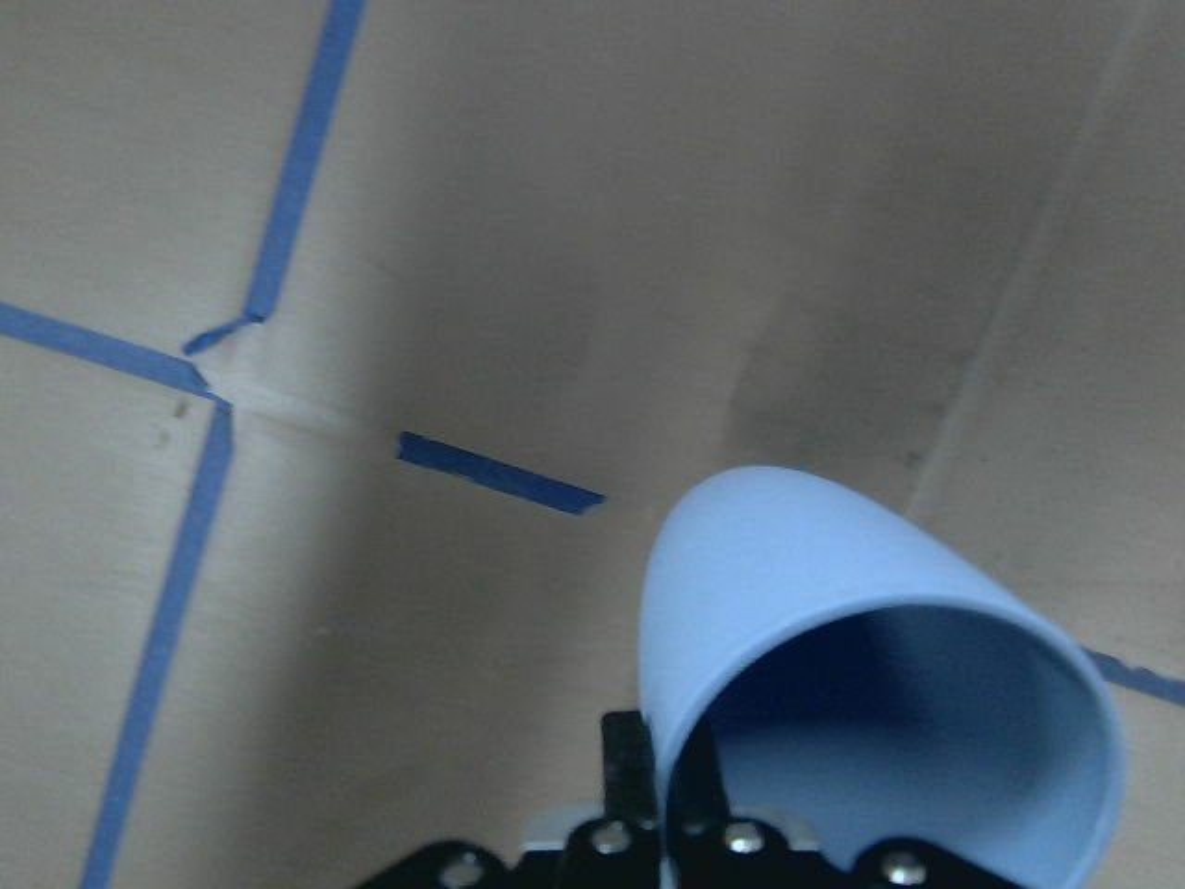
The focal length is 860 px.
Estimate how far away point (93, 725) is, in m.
0.306
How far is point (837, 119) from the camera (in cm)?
27.8
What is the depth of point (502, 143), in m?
0.272
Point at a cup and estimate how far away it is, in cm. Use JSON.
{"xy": [882, 695], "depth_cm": 20.6}
